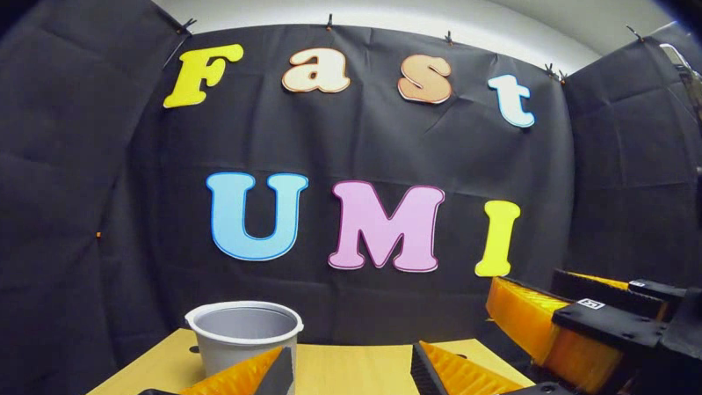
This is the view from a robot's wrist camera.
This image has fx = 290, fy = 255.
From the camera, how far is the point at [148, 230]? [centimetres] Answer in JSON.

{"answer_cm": 64.4}

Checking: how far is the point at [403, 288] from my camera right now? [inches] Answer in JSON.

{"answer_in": 27.2}

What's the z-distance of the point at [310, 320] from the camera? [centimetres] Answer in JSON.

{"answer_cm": 66.5}

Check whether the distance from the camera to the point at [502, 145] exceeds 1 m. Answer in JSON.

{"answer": false}

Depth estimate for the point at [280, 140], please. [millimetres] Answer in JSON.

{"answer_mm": 705}

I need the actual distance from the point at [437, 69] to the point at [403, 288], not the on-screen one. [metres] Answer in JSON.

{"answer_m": 0.719}

